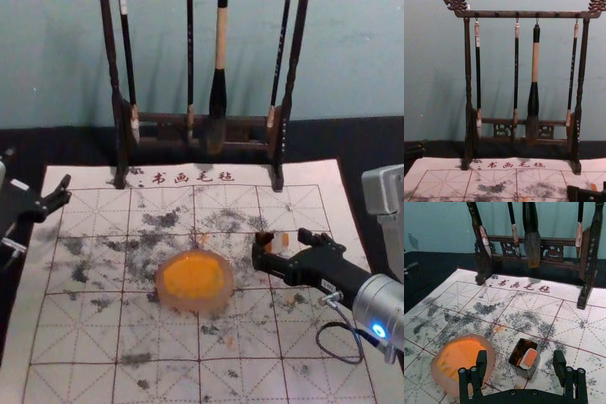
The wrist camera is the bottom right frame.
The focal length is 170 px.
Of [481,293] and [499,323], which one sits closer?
[499,323]

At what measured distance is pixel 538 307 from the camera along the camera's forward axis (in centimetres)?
31.6

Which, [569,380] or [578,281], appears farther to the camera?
[578,281]

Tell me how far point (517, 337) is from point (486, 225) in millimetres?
369

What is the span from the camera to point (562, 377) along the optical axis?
13.7 centimetres

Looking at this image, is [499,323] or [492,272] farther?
[492,272]

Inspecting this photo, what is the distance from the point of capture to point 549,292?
339 mm

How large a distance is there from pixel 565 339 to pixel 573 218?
282 millimetres

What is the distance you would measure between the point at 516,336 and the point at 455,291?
227 mm

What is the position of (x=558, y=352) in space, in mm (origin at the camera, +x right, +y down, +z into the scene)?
(51, 47, 155)

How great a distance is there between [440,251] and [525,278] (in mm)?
443

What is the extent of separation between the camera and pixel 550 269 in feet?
1.312

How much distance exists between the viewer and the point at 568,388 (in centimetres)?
12.2

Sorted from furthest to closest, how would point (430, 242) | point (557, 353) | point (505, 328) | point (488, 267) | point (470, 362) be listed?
point (430, 242) > point (488, 267) > point (505, 328) > point (470, 362) > point (557, 353)

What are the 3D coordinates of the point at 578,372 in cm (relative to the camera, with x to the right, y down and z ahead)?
(6.0, 5.7, 13.1)

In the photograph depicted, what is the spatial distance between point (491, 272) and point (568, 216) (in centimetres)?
22.9

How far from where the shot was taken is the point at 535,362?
21.9cm

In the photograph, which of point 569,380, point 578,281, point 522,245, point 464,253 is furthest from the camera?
point 464,253

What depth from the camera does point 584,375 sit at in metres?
0.129

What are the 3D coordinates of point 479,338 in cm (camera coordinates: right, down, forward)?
(-4.2, 6.0, 27.6)

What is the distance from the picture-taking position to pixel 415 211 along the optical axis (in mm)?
612

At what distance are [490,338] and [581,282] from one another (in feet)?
0.719

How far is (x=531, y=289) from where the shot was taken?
36.2 centimetres
